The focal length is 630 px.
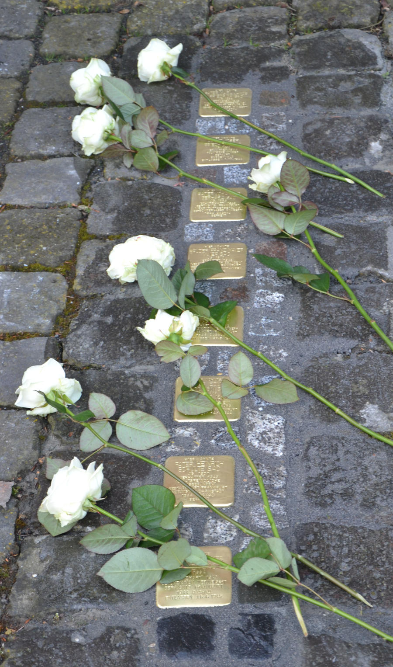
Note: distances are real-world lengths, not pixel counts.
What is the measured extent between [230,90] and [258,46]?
32 centimetres

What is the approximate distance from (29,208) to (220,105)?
0.86 meters

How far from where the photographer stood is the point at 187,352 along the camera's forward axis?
1.67m

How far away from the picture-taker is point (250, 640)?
133 centimetres

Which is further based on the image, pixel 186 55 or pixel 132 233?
pixel 186 55

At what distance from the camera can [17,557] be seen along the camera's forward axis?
153 cm

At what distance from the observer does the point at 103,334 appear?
1.90 meters

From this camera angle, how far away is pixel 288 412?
168 cm

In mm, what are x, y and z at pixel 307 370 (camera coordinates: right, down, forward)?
(305, 101, 1741)

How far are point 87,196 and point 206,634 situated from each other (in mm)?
1527

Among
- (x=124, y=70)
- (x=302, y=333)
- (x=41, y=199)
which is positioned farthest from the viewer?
(x=124, y=70)

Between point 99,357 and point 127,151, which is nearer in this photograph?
point 99,357

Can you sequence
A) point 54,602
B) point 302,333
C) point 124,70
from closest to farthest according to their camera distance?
point 54,602 < point 302,333 < point 124,70

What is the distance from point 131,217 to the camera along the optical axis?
218 centimetres

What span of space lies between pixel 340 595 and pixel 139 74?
6.85ft

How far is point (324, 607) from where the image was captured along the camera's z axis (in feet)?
4.20

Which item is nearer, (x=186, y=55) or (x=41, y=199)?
(x=41, y=199)

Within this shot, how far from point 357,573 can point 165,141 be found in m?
1.70

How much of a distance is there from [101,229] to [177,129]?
1.75ft

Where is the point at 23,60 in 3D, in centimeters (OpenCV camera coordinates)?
(-77, -122, 283)

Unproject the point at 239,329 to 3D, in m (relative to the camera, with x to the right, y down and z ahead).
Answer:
(0.13, -0.01, 1.85)

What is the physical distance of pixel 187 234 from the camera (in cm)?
212

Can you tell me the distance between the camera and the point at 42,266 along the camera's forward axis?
2092mm
